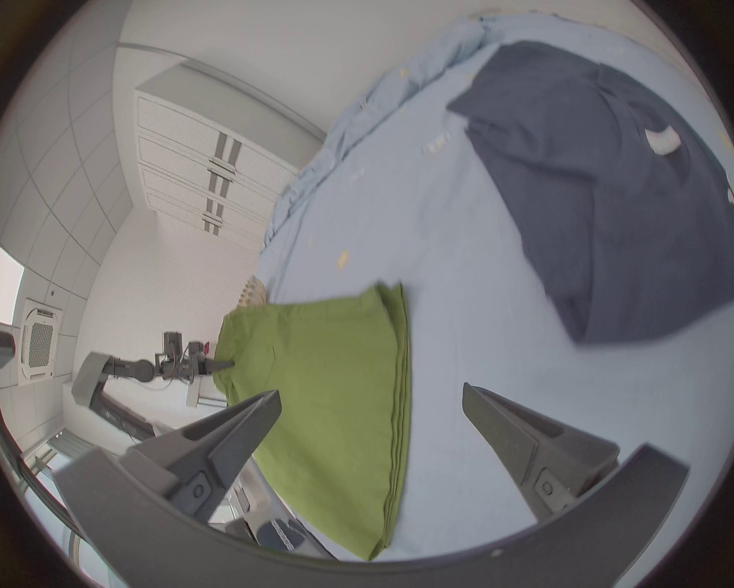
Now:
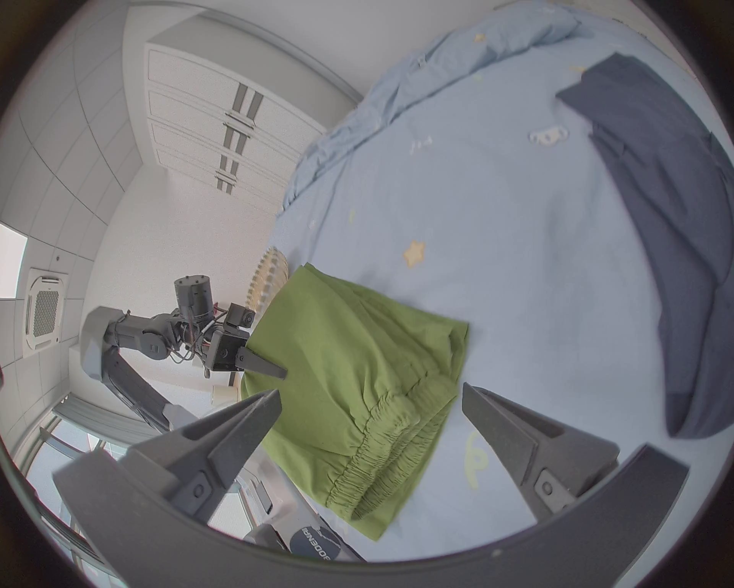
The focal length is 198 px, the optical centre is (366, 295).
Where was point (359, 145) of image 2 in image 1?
[320, 183]
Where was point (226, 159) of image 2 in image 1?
[211, 202]
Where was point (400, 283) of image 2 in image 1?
[334, 281]
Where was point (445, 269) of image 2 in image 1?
[361, 263]
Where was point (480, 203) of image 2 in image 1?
[385, 210]
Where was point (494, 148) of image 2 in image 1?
[399, 166]
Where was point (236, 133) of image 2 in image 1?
[220, 178]
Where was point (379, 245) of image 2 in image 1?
[324, 258]
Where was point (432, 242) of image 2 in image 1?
[354, 246]
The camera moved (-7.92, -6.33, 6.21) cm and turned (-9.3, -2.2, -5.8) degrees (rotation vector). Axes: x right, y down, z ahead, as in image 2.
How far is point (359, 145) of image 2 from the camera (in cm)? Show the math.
Same point in image 1: (320, 183)
Lens distortion: too large to triangulate
Depth by eye ≈ 55.6 cm
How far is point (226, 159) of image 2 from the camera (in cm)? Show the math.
Same point in image 1: (211, 202)
Lens distortion: too large to triangulate
Depth by eye ≈ 133.0 cm
